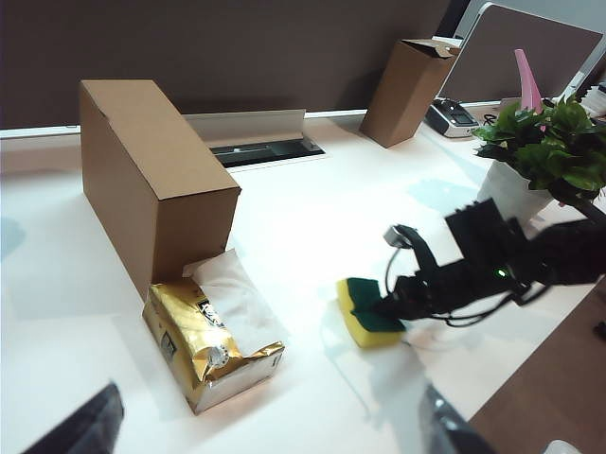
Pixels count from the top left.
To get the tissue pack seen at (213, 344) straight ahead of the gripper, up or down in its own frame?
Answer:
down
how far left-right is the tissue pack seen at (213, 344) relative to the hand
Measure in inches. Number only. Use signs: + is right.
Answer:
-3.6
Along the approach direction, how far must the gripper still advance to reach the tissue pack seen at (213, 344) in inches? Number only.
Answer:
10.1
